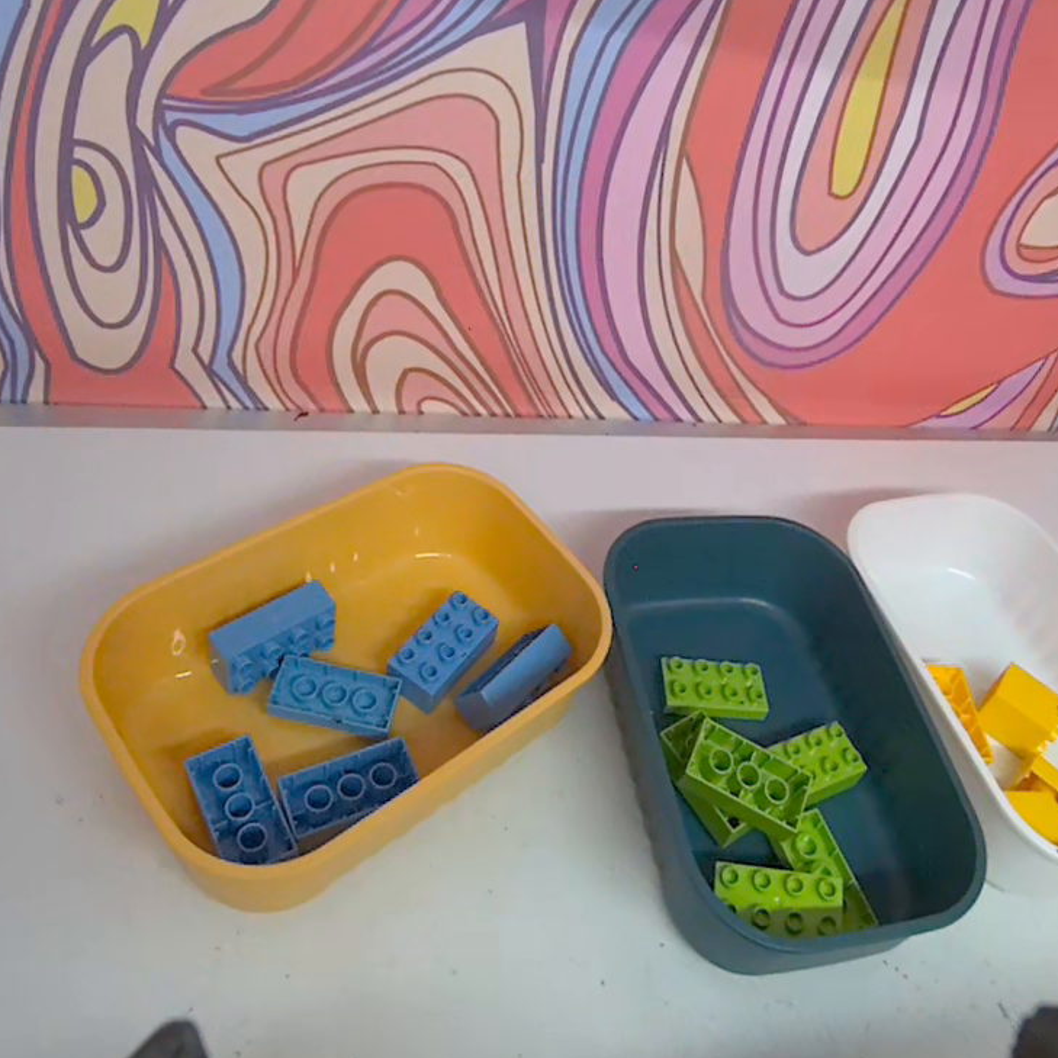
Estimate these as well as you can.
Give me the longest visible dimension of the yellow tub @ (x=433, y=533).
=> 24.6 cm.
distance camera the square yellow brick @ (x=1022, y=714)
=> 59.7 cm.
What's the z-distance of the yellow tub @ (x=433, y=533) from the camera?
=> 59.6 cm.
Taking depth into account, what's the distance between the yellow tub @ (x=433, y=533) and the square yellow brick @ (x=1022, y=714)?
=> 37.6 cm.
